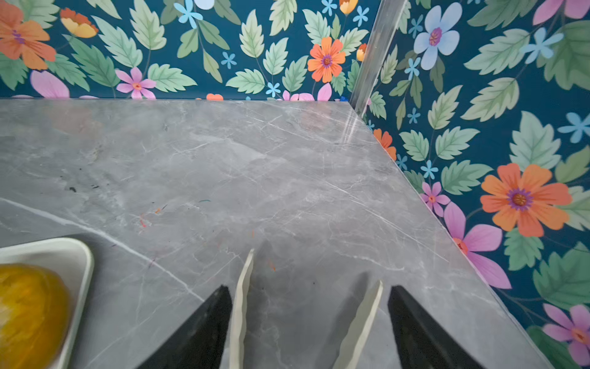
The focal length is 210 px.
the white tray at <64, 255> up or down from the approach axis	down
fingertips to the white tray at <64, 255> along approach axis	7.9 cm
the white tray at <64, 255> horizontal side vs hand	left
